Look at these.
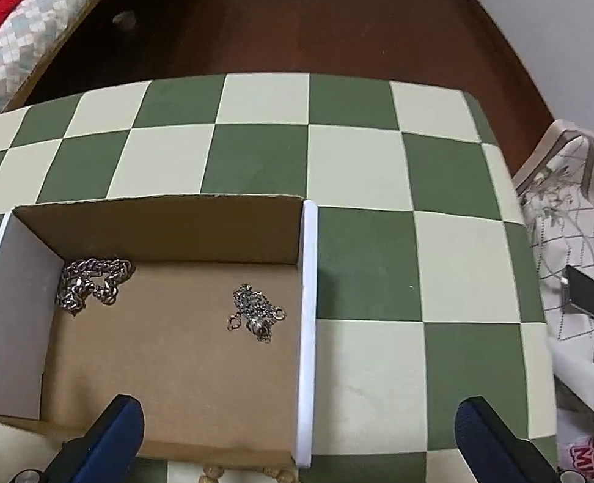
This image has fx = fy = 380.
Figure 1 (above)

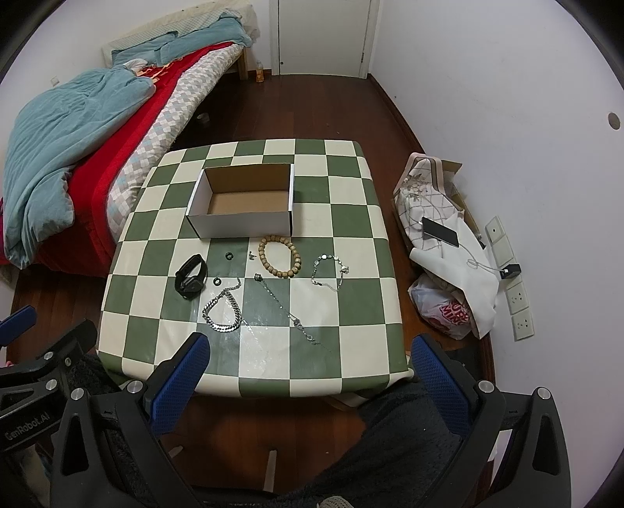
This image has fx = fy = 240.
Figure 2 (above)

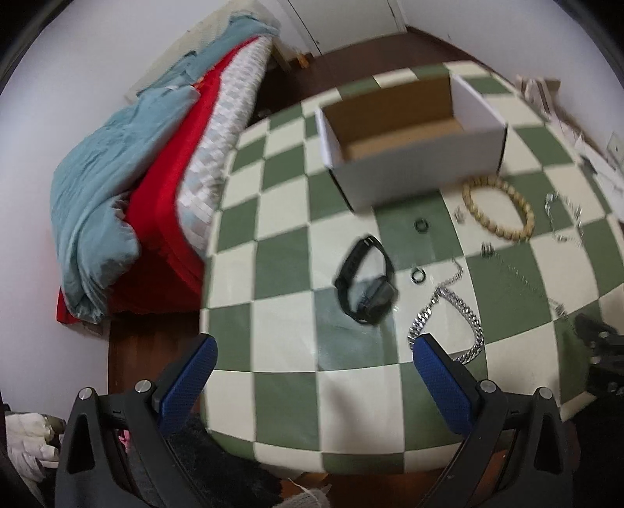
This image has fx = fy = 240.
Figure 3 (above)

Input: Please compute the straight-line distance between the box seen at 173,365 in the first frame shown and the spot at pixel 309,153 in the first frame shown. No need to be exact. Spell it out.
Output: Eighteen centimetres
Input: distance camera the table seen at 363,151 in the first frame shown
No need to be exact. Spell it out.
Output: Twenty-eight centimetres
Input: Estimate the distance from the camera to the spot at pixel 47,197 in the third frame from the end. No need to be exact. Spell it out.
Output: Twenty-six centimetres
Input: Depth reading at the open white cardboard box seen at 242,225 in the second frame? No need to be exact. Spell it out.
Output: Thirty-nine centimetres
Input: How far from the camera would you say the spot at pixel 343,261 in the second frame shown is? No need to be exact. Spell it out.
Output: Forty-one centimetres
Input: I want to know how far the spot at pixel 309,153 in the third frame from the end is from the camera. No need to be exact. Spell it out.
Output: Twenty-eight centimetres
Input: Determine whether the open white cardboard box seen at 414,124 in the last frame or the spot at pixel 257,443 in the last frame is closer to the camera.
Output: The spot at pixel 257,443 in the last frame
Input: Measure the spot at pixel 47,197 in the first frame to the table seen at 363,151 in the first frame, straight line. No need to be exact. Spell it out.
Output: Twenty-six centimetres
